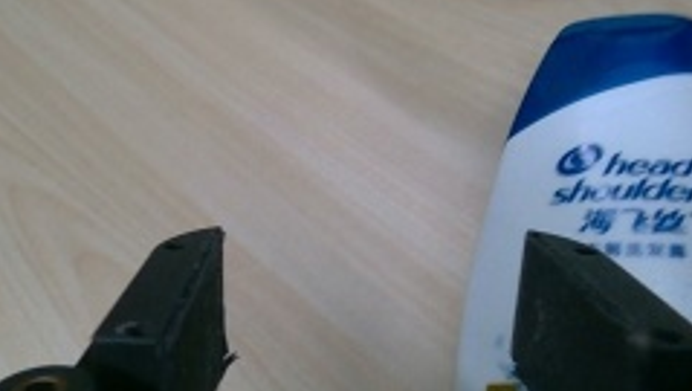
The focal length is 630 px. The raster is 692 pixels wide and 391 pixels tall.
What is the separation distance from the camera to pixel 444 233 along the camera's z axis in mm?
179

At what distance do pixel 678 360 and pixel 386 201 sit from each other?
0.123 meters

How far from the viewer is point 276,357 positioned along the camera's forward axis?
167 mm

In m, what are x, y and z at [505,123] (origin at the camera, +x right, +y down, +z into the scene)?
(0.048, -0.022, 0.196)

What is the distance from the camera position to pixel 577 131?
0.151m

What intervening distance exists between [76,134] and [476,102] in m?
0.138

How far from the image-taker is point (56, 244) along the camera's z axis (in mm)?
197

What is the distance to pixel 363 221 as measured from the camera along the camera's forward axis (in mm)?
185

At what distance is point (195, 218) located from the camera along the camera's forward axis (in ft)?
0.638

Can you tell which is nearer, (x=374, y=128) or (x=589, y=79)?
(x=589, y=79)

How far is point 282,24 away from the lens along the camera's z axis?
0.233 metres

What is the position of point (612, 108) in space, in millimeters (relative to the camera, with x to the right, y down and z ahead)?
(62, -20, 152)

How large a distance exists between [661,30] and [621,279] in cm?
10.5

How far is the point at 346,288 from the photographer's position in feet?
0.573

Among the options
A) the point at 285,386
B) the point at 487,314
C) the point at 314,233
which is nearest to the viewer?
the point at 487,314

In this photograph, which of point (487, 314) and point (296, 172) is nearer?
point (487, 314)

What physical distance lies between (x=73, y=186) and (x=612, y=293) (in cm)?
18.1

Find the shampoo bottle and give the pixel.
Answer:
(623, 259)
